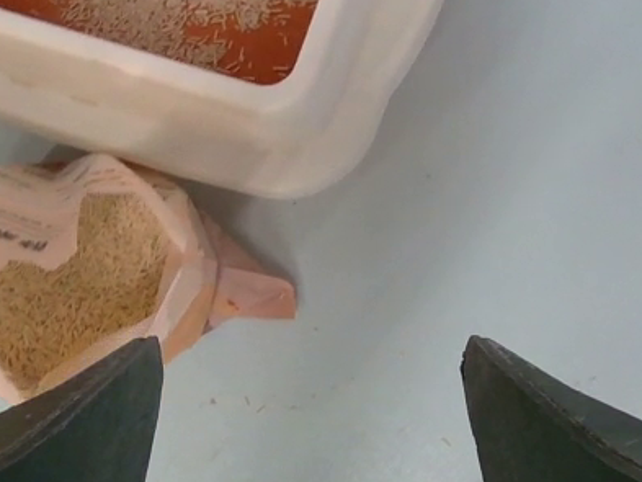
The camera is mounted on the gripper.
> From this vantage point, how far off is the surface at column 97, row 347? Use a full sentence.
Looking through the camera, the surface at column 97, row 347 is about 10.1 in away.
> How far does the camera sit from the surface at column 252, row 461? Use a full sentence.
The depth of the surface at column 252, row 461 is 17.2 in.
> Guess how far the surface at column 17, row 425 is from the lens. Use a full sentence.
The surface at column 17, row 425 appears at a camera distance of 3.6 in.
